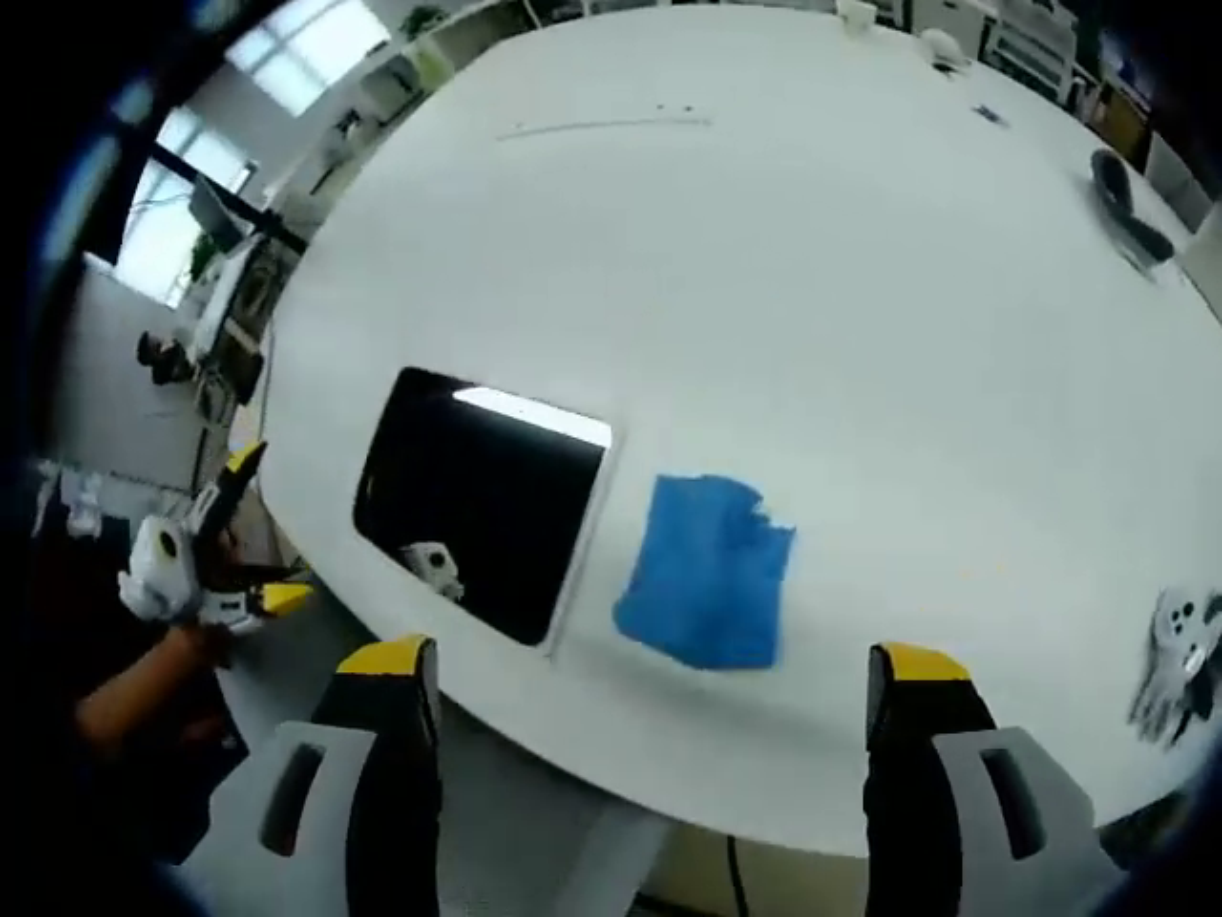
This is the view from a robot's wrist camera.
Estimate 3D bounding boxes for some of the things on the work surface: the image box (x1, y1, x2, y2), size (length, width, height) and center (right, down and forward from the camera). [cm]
blue cloth: [615, 476, 794, 669]; [10.1, 9.1, 2.6]; [5.5, 6.3, 20.9] cm

